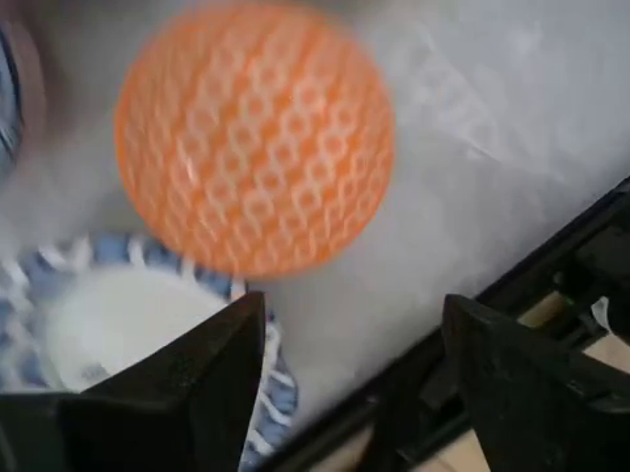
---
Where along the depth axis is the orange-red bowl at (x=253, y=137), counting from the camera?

Roughly 0.205 m.

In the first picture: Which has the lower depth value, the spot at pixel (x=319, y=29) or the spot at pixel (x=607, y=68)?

The spot at pixel (x=319, y=29).

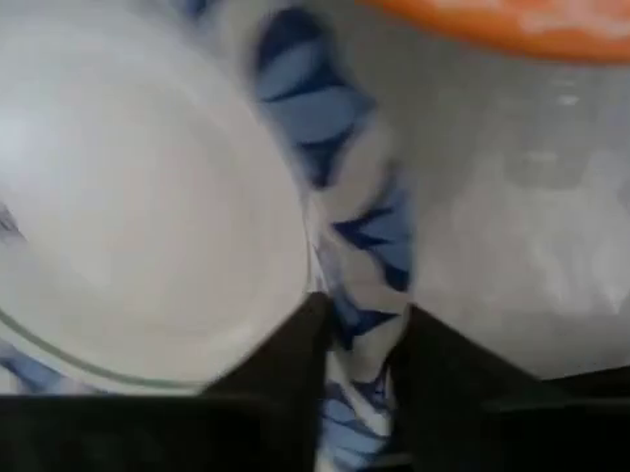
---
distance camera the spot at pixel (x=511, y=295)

Roughly 0.155 m.

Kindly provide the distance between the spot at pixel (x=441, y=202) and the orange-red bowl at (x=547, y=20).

Roughly 0.079 m.

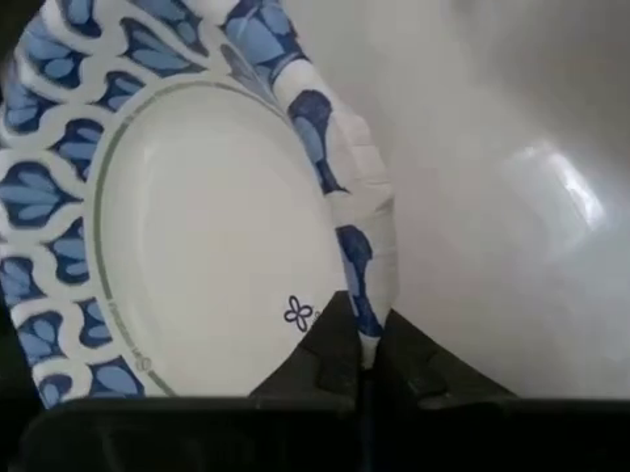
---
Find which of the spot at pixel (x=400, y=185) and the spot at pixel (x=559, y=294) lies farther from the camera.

The spot at pixel (x=400, y=185).

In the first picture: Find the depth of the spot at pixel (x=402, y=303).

Roughly 0.312 m.

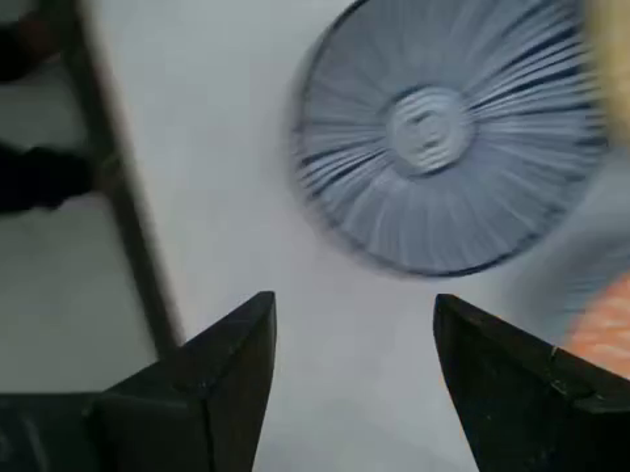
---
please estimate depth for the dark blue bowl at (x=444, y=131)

Roughly 0.234 m.

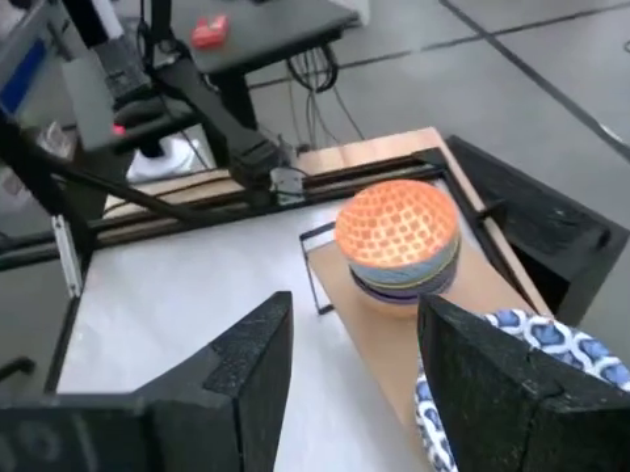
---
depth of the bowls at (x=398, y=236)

Roughly 0.411 m.

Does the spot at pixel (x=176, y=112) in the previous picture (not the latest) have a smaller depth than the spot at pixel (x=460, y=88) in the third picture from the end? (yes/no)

Yes.

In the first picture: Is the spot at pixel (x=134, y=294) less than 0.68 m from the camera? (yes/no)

Yes.

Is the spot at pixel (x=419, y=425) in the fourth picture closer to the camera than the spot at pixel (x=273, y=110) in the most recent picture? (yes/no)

Yes.

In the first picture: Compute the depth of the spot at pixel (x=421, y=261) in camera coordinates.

Roughly 0.302 m.

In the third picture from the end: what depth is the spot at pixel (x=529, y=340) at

Roughly 0.265 m.

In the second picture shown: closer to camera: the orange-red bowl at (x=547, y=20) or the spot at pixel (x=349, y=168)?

The orange-red bowl at (x=547, y=20).

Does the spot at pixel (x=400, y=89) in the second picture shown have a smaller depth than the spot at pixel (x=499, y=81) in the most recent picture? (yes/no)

Yes.

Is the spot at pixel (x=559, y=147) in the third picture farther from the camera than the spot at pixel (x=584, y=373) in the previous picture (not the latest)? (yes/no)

Yes.

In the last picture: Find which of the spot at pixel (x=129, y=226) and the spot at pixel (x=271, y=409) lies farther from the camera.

The spot at pixel (x=129, y=226).

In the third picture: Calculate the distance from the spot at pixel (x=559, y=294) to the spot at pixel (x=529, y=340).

Roughly 0.034 m.

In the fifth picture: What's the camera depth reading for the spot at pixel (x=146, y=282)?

Roughly 0.780 m.

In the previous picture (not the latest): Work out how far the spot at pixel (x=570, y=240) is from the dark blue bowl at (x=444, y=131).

Roughly 0.088 m.

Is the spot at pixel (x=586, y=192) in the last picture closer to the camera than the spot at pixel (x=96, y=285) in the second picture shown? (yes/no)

No.

